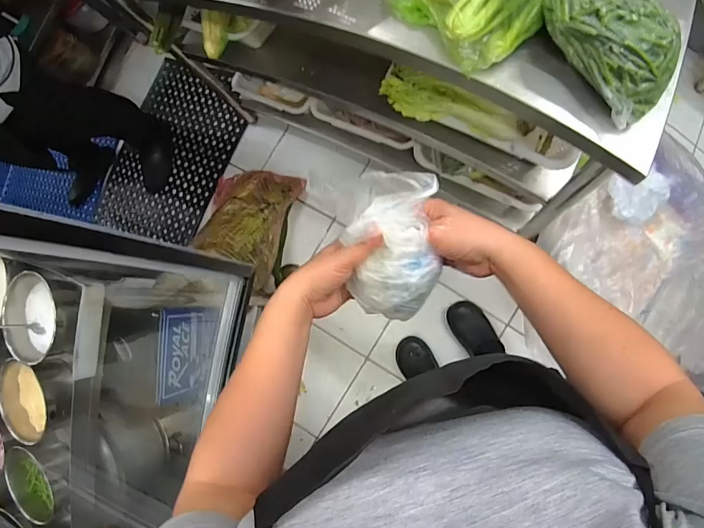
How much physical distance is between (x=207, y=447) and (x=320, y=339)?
39.44 inches

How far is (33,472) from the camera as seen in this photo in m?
0.518

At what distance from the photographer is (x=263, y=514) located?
20.1 cm

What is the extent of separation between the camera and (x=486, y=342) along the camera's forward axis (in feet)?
3.884

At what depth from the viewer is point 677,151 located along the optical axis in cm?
87.0

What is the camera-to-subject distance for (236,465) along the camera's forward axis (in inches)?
12.53

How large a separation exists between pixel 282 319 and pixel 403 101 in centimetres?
44.0

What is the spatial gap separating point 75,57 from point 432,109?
4.497ft

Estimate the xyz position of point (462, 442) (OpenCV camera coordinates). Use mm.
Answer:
(55, 87, 201)

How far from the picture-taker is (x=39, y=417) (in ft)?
1.668

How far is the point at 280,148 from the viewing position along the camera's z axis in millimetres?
1420

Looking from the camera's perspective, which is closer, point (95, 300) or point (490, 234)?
point (490, 234)

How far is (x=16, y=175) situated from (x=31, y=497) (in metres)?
1.827

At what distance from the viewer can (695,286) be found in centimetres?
95.7

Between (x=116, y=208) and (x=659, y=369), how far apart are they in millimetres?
1702

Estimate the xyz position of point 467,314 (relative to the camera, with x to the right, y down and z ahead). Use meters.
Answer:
(0.328, 0.138, 1.214)

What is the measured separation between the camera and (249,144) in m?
1.429

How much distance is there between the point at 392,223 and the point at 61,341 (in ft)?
1.525

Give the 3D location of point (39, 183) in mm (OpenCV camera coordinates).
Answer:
(-1410, -422, 1613)
